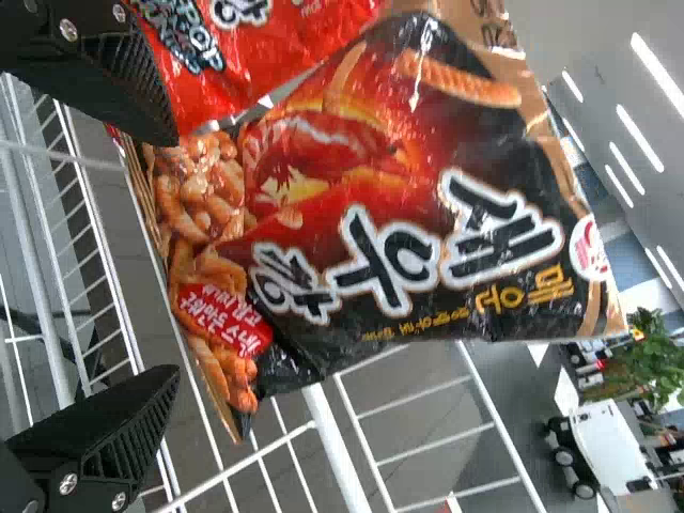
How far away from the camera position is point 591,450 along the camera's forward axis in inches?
139.38

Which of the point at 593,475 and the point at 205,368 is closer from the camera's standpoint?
the point at 205,368

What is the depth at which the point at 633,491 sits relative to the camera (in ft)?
11.321

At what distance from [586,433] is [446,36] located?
4265 millimetres

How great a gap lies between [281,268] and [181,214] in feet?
0.228

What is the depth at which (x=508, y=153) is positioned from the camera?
0.153 metres

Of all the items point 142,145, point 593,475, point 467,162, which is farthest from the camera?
point 593,475

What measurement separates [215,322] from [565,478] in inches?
176.08

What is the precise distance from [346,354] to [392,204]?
0.076 meters

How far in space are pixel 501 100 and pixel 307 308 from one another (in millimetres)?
114

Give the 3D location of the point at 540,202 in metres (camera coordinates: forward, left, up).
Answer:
(0.153, -0.071, 0.019)

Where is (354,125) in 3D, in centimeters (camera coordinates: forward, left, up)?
(16.7, -0.3, 5.1)

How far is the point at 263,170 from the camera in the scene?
0.633 feet

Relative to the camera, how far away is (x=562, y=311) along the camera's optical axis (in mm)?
160

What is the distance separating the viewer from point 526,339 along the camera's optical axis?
17.1 cm

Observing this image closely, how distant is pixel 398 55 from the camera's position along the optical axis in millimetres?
162

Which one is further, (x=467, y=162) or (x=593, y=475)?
(x=593, y=475)

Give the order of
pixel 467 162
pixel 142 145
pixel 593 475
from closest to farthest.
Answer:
1. pixel 467 162
2. pixel 142 145
3. pixel 593 475

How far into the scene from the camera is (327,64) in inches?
7.06

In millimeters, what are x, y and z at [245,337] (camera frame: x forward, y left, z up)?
(202, 49, -40)

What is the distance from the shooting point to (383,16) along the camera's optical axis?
0.566 ft

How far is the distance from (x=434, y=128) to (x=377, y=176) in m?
0.027
